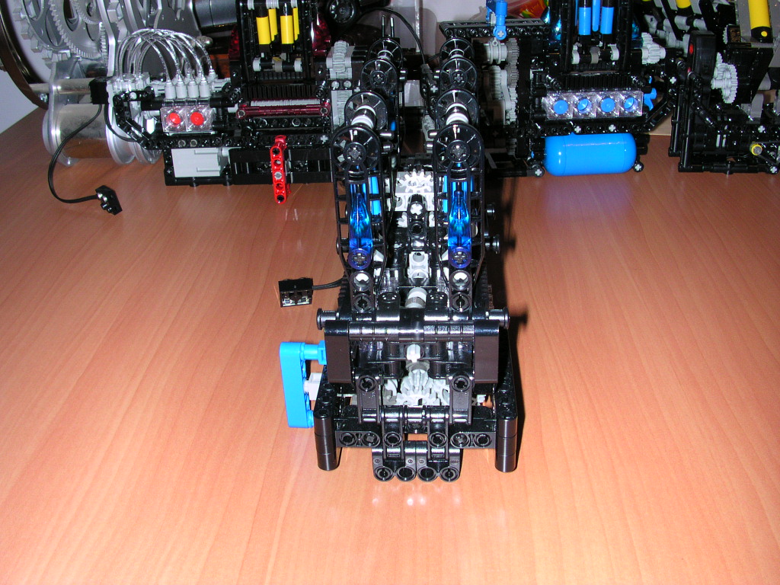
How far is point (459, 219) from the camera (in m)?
0.264
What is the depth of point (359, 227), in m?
0.265
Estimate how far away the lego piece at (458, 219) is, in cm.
26.8
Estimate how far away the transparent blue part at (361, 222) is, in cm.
26.9
